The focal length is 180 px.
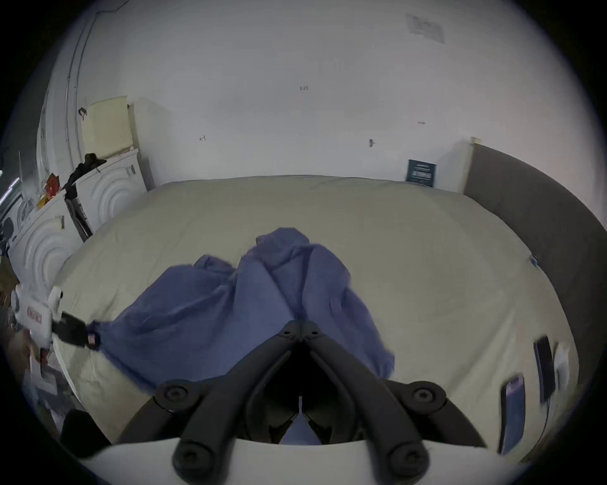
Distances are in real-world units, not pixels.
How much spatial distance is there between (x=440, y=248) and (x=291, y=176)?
0.723 m

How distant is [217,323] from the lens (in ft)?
0.782

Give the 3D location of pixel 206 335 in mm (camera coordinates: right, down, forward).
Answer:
(-147, 140, 224)

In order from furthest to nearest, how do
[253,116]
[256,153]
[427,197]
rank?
[256,153]
[253,116]
[427,197]

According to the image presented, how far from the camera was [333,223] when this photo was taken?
468 millimetres

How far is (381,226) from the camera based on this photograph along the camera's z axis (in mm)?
451

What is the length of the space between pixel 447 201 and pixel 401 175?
32.9 cm

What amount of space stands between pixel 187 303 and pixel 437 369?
1.339 ft

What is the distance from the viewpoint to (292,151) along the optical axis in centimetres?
87.6

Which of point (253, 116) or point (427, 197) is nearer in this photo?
point (427, 197)

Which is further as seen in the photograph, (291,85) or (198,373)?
(291,85)

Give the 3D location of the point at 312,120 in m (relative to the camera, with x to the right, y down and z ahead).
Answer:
(0.046, -0.617, 0.765)

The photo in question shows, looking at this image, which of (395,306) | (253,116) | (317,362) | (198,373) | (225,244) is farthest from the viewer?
(253,116)

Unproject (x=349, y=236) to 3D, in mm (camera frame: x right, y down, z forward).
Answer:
(108, -15, 420)

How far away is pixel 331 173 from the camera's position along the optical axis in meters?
0.918

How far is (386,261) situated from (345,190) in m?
0.407

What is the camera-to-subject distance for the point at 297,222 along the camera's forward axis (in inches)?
18.92

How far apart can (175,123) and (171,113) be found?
84 millimetres

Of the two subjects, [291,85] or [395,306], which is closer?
[395,306]

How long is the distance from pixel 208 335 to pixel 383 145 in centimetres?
101.5

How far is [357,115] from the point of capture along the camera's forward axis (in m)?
0.716

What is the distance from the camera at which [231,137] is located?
2.823 ft

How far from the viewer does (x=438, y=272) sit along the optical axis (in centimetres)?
30.5
